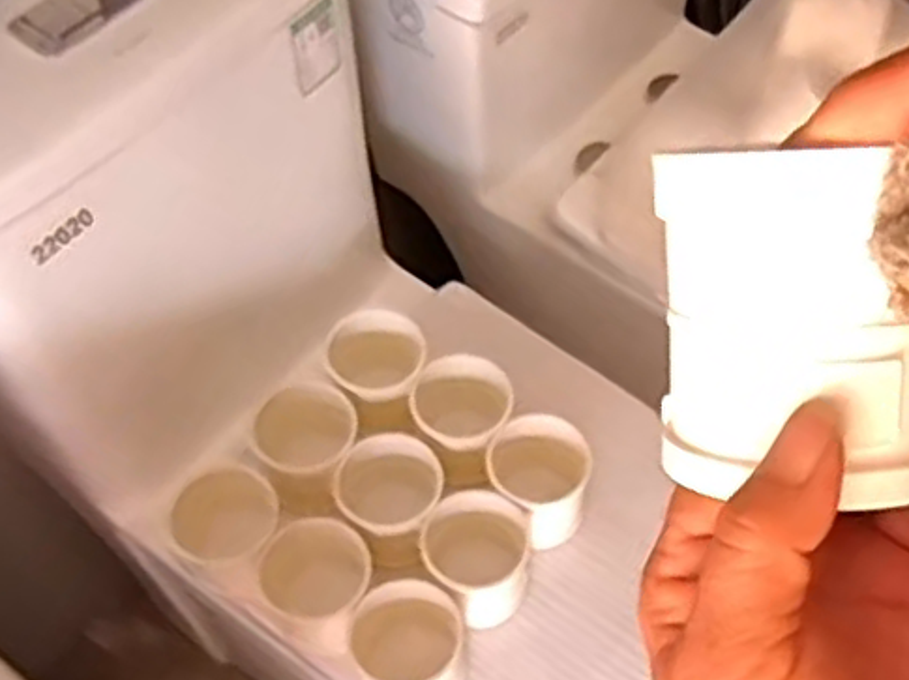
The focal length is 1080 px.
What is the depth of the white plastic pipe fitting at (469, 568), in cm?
85.4
